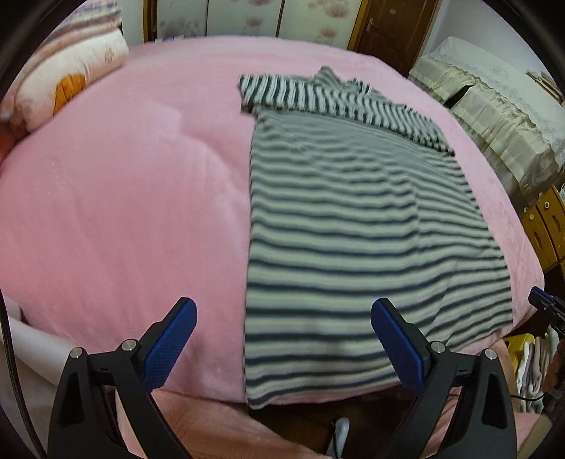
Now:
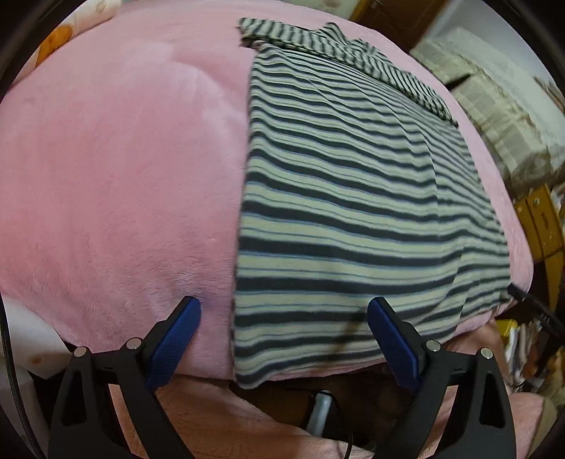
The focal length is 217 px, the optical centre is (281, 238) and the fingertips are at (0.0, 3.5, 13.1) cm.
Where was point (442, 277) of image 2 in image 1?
[421, 319]
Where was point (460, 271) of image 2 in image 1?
[442, 310]
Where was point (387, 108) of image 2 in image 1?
[375, 163]
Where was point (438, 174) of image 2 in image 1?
[424, 221]
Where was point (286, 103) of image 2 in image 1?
[281, 181]
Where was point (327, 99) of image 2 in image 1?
[318, 167]
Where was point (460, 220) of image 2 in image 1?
[445, 263]
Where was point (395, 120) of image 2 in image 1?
[381, 175]
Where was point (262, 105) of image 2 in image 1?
[260, 187]
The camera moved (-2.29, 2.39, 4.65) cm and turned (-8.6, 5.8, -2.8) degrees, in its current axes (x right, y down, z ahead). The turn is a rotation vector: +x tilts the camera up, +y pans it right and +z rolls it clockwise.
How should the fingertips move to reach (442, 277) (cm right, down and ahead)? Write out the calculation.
Same point in image 1: (421, 319)
Lens distortion: too large to triangulate
Estimated depth ≈ 14.2 cm
Right of the camera ≈ 13.4 cm
Down from the camera ≈ 3.2 cm
From the fingertips = (right, down, depth) − fingertips = (13.4, 3.2, 14.2) − (0.0, 3.5, 13.1) = (13.4, -0.3, 1.1) cm
Between the fingers? no
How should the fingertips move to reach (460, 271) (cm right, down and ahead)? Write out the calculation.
Same point in image 1: (442, 310)
Lens distortion: too large to triangulate
Estimated depth ≈ 14.8 cm
Right of the camera ≈ 16.5 cm
Down from the camera ≈ 3.0 cm
From the fingertips = (right, down, depth) − fingertips = (16.5, 3.0, 14.8) − (0.0, 3.5, 13.1) = (16.5, -0.5, 1.7) cm
Between the fingers? no
